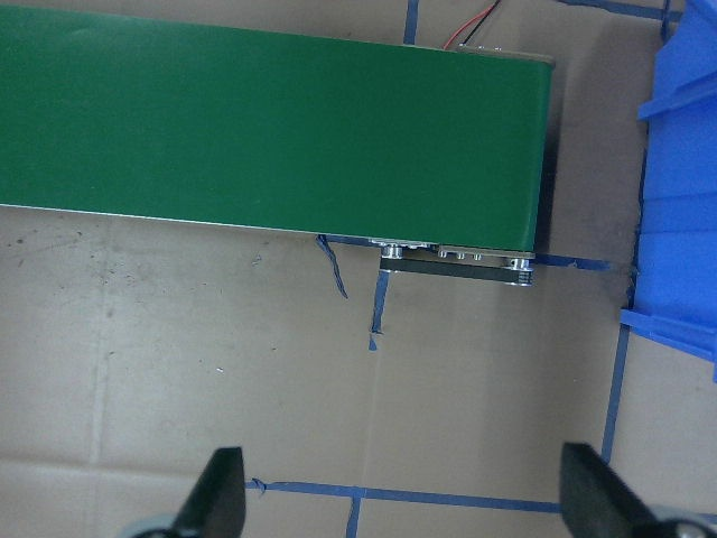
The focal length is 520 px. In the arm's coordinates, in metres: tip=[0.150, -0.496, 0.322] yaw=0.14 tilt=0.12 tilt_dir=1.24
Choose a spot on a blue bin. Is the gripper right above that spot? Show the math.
Blue bin: at (673, 313)
Going straight down, the gripper lands at: (355, 331)
Offset right in the picture ≈ 0.260 m
Offset up in the picture ≈ 0.016 m
Picture right, in the arm's axes = (cos(yaw), sin(yaw)) = (cos(0.14), sin(0.14)) = (0.990, 0.140)
Picture up, in the arm's axes = (-sin(yaw), cos(yaw)) = (-0.140, 0.990)
Move = offset right × picture right + offset up × picture up = 0.260 × (0.990, 0.140) + 0.016 × (-0.140, 0.990) = (0.255, 0.052) m
Target = tip + move = (0.150, -0.496) + (0.255, 0.052) = (0.405, -0.444) m
Distance to move = √(0.255² + 0.052²) = 0.260 m
Lined up (within 0.02 m)? 0.260 ≥ 0.02, so no
